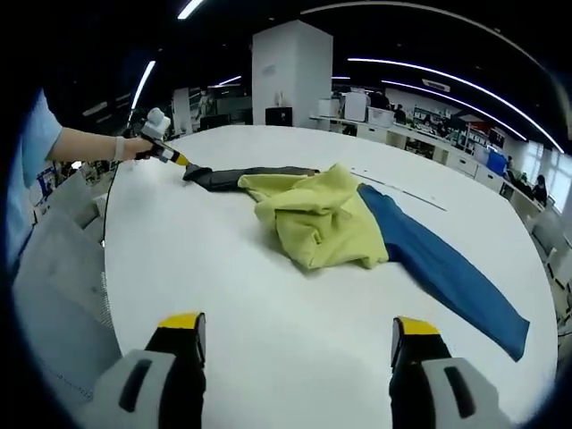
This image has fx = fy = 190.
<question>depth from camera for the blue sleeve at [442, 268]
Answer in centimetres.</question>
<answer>The depth is 19.8 cm.</answer>
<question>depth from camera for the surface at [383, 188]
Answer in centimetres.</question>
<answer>The depth is 39.2 cm.</answer>
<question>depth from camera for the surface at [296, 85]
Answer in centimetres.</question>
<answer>The depth is 213.9 cm.</answer>
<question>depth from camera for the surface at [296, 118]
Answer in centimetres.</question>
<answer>The depth is 240.0 cm.</answer>
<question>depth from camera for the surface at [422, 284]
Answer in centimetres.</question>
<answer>The depth is 18.4 cm.</answer>
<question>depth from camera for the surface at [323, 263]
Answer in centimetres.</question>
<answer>The depth is 20.6 cm.</answer>
